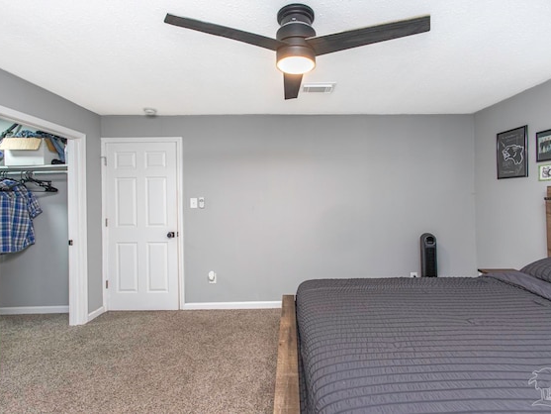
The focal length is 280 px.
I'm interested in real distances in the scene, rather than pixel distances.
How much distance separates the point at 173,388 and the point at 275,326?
3.82 feet

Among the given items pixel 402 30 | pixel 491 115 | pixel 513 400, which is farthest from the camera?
pixel 491 115

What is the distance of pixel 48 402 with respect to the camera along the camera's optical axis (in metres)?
1.90

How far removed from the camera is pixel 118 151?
3508 millimetres

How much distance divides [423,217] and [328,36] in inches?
108

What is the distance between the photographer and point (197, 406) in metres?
1.79

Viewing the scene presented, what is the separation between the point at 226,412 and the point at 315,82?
2.63 m

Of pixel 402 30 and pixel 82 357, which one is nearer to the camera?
pixel 402 30

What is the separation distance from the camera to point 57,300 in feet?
11.4

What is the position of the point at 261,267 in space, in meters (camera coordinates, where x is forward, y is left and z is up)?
(3.44, 0.16, -0.76)

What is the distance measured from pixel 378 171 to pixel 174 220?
2617 millimetres

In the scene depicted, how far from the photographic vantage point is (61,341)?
9.00 ft

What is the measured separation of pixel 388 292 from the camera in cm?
189

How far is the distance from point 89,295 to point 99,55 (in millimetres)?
2552

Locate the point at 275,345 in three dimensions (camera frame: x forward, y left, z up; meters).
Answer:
(2.49, -0.01, -1.25)

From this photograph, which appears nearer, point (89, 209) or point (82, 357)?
point (82, 357)

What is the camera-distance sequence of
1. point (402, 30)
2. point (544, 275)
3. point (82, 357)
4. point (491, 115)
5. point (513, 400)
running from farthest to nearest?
1. point (491, 115)
2. point (82, 357)
3. point (544, 275)
4. point (402, 30)
5. point (513, 400)

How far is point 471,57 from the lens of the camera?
6.71ft

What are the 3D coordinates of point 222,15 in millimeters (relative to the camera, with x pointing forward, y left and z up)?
(1635, 309, 1124)

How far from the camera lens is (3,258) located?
3493 millimetres

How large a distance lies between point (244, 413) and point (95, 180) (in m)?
3.03

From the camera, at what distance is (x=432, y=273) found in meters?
3.12
